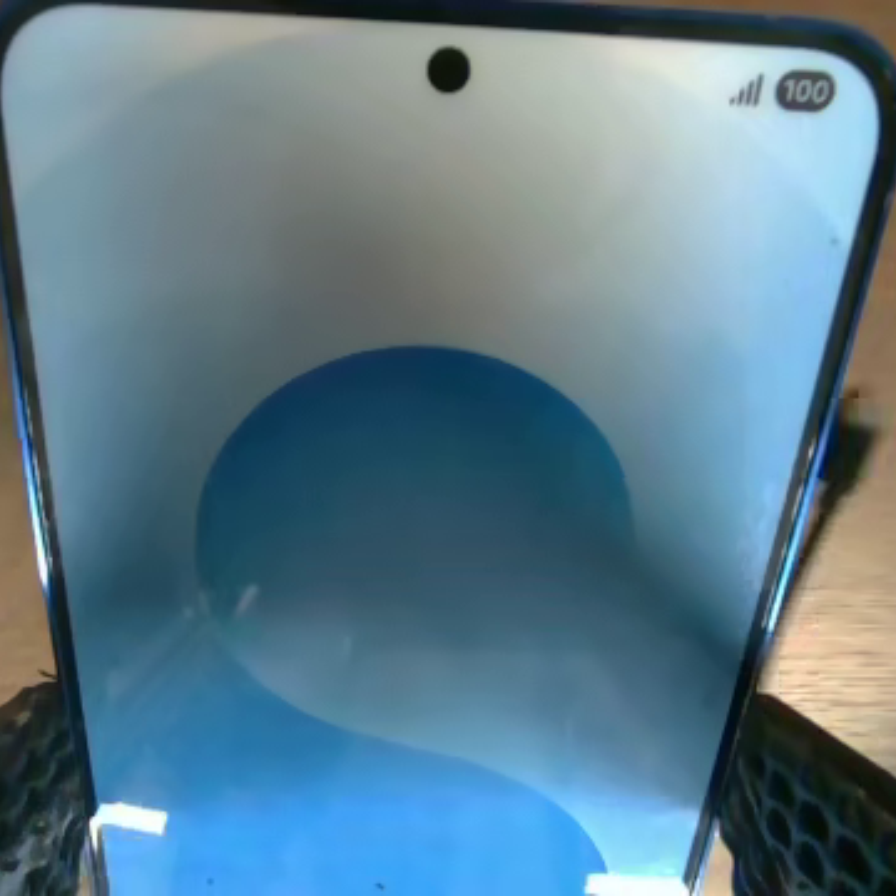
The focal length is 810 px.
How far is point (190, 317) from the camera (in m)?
0.07
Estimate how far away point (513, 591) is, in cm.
8.3
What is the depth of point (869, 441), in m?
0.22
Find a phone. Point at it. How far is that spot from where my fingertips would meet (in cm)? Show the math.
Where the fingertips would meet: pixel (414, 735), depth ≈ 9.5 cm
Phone: pixel (434, 250), depth ≈ 6.9 cm
Forward = object depth - fingertip depth = 6.9 - 9.5 = -2.6 cm
Right of the fingertips ≈ 0.2 cm
Down from the fingertips ≈ -5.1 cm
Distance = √(forward² + right² + down²) = √((-2.6)² + 0.2² + (-5.1)²) = 5.7 cm
